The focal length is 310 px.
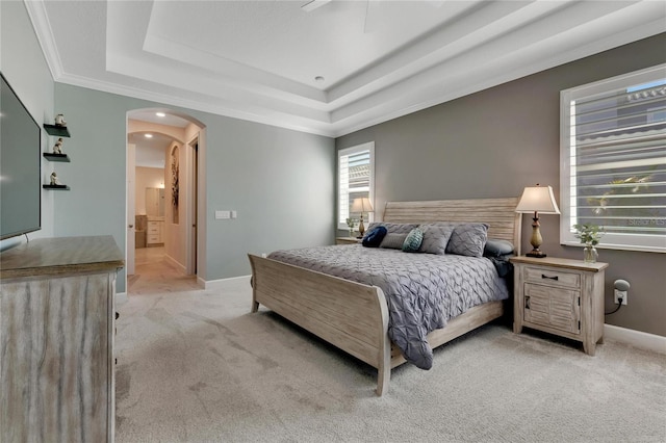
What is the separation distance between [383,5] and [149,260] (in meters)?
7.19

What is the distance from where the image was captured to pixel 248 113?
4.78 meters

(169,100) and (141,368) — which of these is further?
(169,100)

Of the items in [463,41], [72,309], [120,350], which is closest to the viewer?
[72,309]

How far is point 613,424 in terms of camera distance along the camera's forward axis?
63.7 inches

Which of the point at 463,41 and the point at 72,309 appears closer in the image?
the point at 72,309

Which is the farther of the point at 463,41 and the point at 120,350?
the point at 463,41

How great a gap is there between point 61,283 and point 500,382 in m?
2.42

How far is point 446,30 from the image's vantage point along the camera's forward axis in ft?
9.88

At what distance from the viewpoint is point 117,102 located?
3803 mm

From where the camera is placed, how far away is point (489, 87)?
3.61 metres

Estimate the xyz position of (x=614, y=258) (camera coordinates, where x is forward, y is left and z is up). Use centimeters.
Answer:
(271, -248, -33)

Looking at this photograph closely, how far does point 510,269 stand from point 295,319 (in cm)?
215

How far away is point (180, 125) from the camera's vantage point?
5.42 meters

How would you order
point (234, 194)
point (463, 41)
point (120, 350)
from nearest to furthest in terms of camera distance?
point (120, 350), point (463, 41), point (234, 194)

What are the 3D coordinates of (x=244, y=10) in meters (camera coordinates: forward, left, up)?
(2.76, 0.80, 1.89)

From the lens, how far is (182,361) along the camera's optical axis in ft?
7.55

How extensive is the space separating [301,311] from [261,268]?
0.83 meters

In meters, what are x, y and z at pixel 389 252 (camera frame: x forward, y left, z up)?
(3.37, -0.62, -0.34)

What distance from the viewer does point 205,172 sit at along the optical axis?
4.48m

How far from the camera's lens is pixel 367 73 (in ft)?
12.9

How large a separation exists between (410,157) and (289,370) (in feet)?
11.2

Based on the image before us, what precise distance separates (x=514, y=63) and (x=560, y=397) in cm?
305
